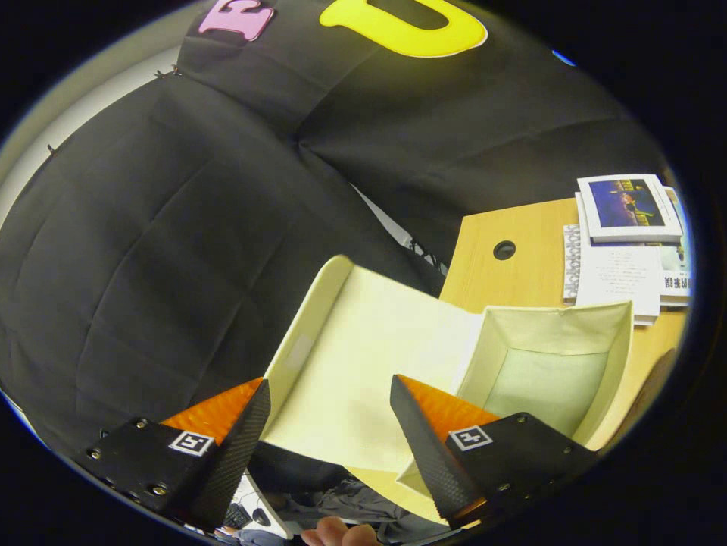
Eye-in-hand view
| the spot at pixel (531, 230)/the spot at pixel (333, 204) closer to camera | The spot at pixel (531, 230). |
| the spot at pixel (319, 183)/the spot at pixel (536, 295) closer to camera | The spot at pixel (536, 295). |
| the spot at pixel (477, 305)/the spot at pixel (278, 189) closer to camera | The spot at pixel (477, 305). |
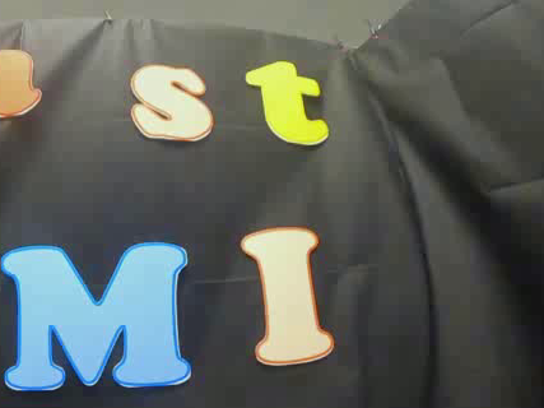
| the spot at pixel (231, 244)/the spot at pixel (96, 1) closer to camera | The spot at pixel (231, 244). |
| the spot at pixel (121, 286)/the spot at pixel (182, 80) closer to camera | The spot at pixel (121, 286). |
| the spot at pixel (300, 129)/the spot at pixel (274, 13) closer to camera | The spot at pixel (300, 129). |
